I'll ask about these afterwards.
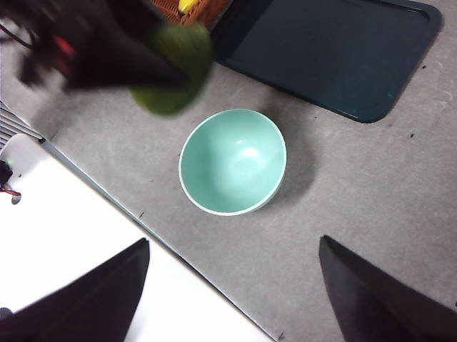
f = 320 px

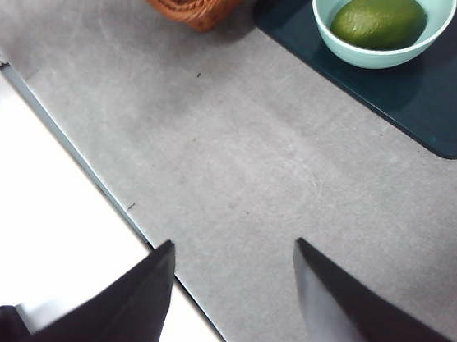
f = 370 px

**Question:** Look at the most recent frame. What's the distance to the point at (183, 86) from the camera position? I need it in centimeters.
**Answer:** 40.4 cm

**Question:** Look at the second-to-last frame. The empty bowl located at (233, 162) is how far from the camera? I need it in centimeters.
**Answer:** 39.6 cm

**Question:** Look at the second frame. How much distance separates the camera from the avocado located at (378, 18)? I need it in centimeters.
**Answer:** 31.9 cm

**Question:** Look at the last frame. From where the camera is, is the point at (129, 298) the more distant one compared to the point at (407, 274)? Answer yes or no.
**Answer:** no

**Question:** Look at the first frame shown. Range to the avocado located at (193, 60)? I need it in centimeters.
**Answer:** 22.6 cm

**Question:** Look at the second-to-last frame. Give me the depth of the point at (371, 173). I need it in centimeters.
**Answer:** 34.2 cm

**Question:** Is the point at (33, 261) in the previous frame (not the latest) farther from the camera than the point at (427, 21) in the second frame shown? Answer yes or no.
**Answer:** yes

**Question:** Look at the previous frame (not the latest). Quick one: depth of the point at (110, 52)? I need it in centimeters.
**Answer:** 19.2 cm

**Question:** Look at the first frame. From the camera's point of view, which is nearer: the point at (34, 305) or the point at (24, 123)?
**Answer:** the point at (34, 305)

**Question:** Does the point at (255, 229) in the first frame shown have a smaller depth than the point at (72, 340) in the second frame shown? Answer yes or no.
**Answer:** no

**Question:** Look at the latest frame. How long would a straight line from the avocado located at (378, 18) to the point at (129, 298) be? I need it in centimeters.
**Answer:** 32.3 cm

